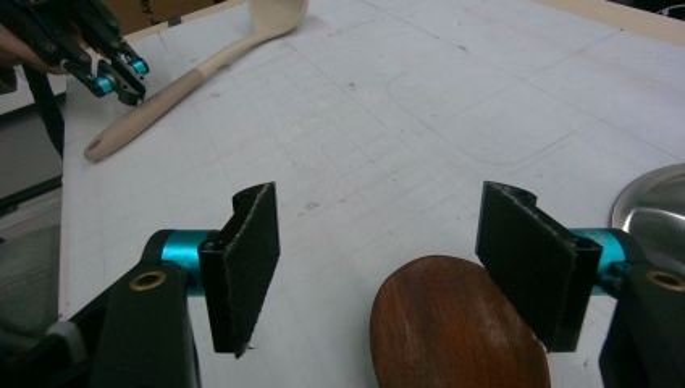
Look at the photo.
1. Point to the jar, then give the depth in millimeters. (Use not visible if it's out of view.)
not visible
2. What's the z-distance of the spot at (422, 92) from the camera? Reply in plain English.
About 299 mm from the camera.
